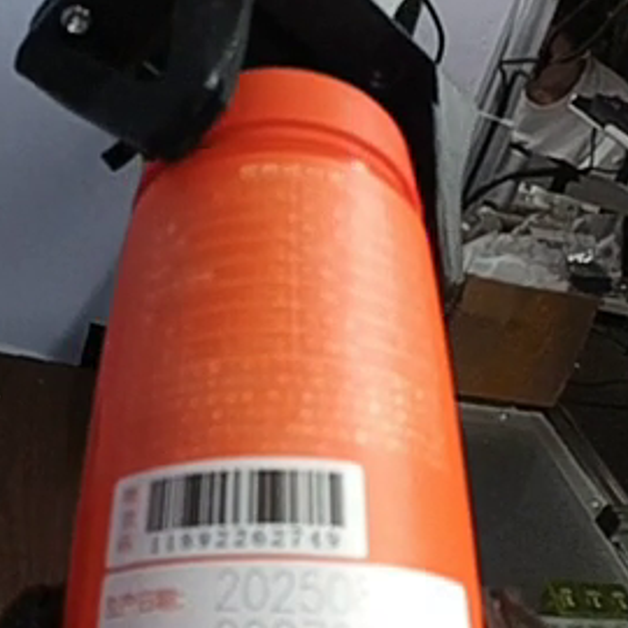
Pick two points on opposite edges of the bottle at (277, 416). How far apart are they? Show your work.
True size ≈ 4.6 cm
Endpoints: (94, 416), (457, 416)
Size in the image = 457 - 94 = 363 px
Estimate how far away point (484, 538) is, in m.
0.668
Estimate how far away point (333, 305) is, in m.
0.096
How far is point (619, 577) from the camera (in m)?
0.660
